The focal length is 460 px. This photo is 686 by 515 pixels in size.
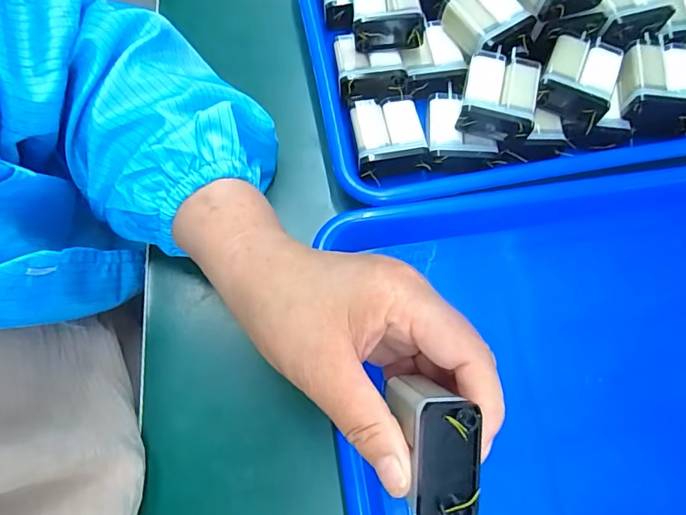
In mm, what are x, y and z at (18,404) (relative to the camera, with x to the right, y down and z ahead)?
(-149, 68, 213)

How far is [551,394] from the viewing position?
28.4 cm

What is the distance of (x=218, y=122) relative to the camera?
0.247 m

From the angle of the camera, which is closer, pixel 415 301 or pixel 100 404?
pixel 415 301

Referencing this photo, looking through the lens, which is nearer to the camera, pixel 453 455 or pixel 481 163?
pixel 453 455

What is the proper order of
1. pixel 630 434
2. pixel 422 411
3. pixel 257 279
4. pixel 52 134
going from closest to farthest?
pixel 422 411 → pixel 257 279 → pixel 52 134 → pixel 630 434

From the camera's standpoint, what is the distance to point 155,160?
0.766 feet

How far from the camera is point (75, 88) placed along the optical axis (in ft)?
0.839

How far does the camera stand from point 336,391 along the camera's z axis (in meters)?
0.183

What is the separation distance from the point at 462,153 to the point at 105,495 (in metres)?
0.286

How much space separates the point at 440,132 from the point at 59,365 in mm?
267

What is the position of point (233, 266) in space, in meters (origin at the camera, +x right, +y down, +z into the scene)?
(-0.051, 0.004, 0.215)

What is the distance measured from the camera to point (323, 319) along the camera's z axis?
0.188 m

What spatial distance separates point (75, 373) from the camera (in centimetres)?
24.9

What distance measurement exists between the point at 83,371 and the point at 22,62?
0.535 feet

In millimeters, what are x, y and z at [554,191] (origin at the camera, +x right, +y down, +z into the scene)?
(137, -43, 300)

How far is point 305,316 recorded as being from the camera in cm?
18.9

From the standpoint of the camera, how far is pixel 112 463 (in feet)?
0.775

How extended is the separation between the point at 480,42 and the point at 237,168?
0.619 ft

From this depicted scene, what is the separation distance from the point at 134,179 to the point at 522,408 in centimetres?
25.6

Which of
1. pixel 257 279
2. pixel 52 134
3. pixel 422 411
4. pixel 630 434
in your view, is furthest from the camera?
pixel 630 434

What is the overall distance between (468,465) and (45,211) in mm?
250

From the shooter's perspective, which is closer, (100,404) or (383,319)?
(383,319)
